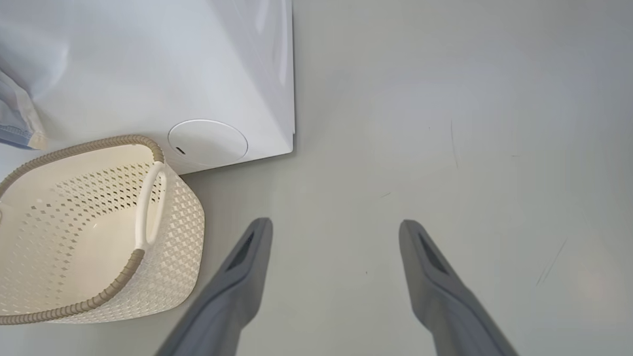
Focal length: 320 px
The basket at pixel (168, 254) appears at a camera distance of 37.5 cm.
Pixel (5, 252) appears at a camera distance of 44.7 cm.
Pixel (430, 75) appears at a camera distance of 51.2 cm.
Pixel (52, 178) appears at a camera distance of 48.0 cm.
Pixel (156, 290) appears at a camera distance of 36.9 cm.
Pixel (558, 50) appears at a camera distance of 46.7 cm.
